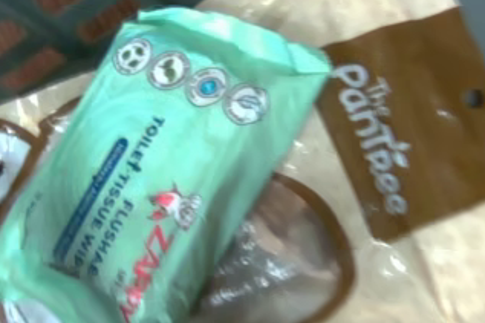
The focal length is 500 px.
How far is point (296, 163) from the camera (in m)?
0.166
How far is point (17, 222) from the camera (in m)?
0.167
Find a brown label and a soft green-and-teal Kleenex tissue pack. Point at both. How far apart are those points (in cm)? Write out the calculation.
Brown label: pixel (430, 146), depth ~ 16.9 cm
Soft green-and-teal Kleenex tissue pack: pixel (135, 201), depth ~ 15.5 cm
Gap across the image ~ 9.9 cm
Depth gap = 16.9 - 15.5 = 1.4 cm
Straight-line distance = sqrt(gap across the image**2 + depth gap**2) = sqrt(9.9**2 + 1.4**2) = 10.0 cm
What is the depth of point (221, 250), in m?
0.168
